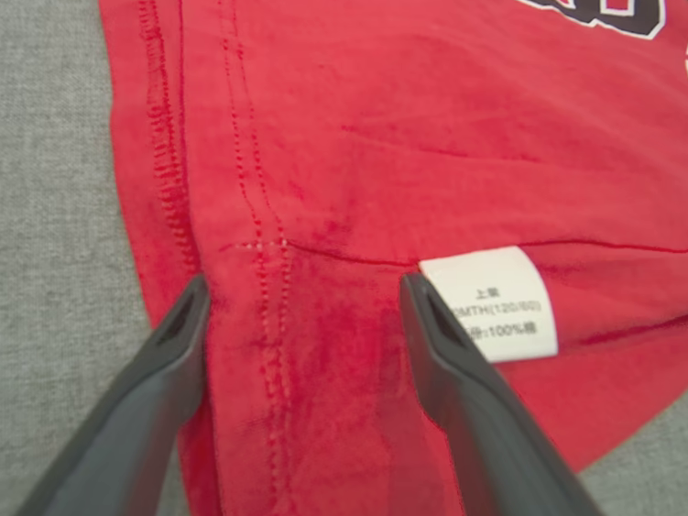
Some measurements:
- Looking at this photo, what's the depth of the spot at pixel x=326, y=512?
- 9.6 centimetres from the camera.
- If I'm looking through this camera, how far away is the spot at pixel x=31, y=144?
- I'd estimate 10.2 centimetres.
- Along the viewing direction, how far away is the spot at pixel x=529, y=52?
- The camera is 18.0 centimetres from the spot at pixel x=529, y=52.
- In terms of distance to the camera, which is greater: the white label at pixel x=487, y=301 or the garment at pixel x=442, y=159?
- Looks like the garment.
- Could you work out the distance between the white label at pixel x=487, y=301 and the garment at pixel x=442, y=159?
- Approximately 5.5 centimetres.
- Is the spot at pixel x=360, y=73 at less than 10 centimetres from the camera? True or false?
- false
